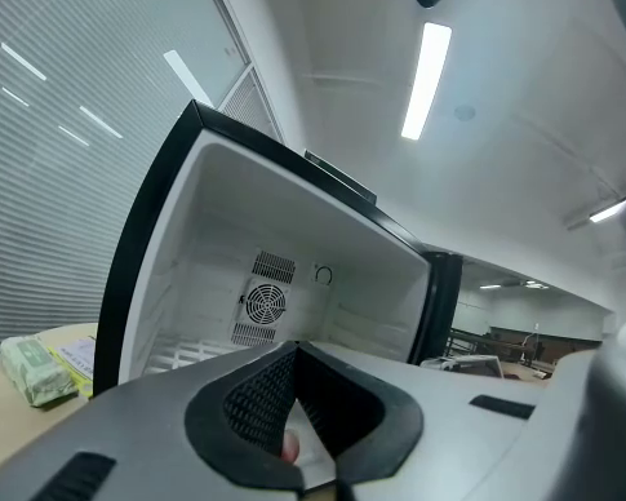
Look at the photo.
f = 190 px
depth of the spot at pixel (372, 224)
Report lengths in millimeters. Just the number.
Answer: 232
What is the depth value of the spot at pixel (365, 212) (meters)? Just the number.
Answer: 0.225
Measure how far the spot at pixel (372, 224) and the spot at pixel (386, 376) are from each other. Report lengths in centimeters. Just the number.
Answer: 18.5
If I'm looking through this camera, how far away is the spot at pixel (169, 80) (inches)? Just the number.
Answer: 22.9
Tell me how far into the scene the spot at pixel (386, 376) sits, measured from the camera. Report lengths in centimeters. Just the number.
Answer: 7.3
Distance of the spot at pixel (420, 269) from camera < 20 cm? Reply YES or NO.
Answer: NO.
